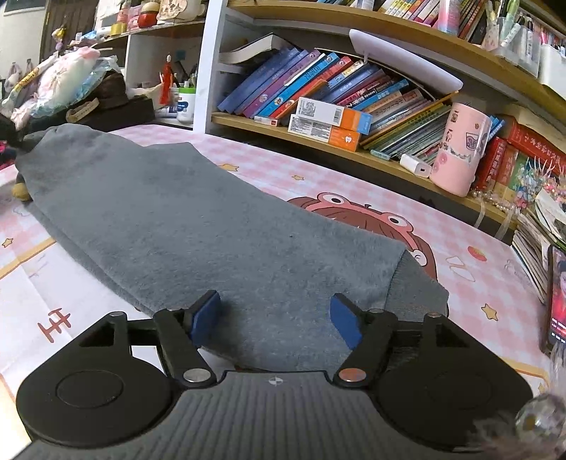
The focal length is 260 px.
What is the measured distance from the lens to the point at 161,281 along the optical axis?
14.0 centimetres

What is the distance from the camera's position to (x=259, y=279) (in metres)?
0.151

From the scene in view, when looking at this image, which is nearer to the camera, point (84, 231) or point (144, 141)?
point (84, 231)

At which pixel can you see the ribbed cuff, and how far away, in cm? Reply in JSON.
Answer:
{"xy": [416, 294], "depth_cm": 14.6}

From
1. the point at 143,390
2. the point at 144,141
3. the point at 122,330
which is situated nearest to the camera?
the point at 143,390

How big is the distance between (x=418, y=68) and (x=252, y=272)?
1.442 feet

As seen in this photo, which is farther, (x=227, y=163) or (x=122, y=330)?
(x=227, y=163)

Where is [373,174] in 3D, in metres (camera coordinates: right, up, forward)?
(0.209, 0.130, 0.521)

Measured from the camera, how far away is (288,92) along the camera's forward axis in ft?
1.737

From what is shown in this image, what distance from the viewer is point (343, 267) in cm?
16.5

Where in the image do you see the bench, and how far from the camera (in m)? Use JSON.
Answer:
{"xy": [478, 283], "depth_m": 0.243}

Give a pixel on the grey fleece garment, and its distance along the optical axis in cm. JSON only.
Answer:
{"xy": [197, 218], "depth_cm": 18.7}

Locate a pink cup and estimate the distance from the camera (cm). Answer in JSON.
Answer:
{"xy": [460, 148], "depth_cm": 35.6}

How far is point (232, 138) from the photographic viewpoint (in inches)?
23.85

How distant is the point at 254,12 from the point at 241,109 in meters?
0.256

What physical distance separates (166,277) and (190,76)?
0.765 meters

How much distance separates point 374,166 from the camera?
461 millimetres

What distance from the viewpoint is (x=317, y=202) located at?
1.110ft

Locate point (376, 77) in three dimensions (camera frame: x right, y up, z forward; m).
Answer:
(0.207, 0.320, 0.435)

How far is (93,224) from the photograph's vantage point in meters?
0.163

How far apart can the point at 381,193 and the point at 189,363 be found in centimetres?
43.0
